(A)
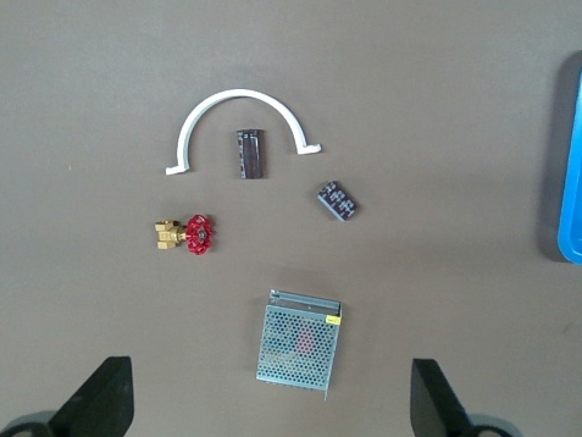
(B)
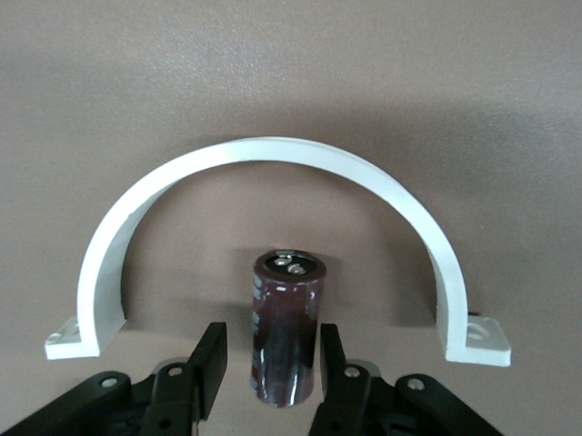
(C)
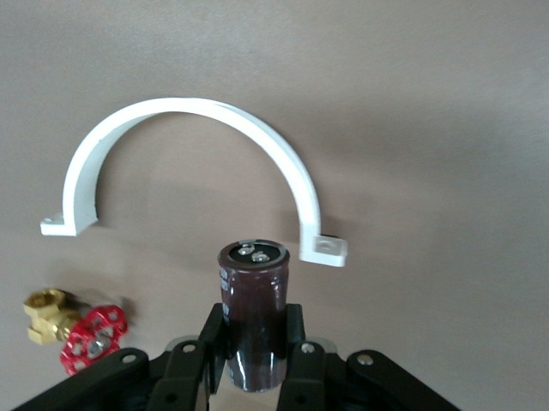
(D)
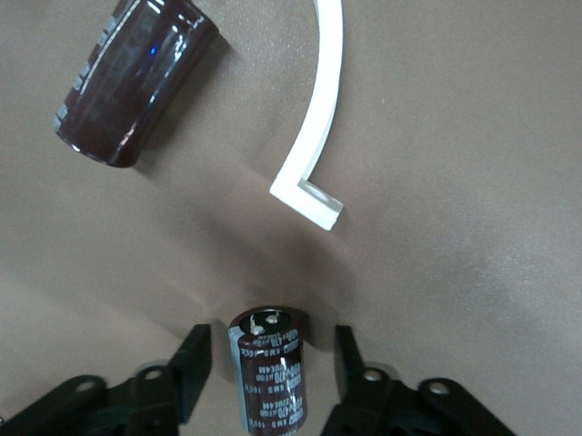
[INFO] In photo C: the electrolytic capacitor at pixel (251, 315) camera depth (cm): 13
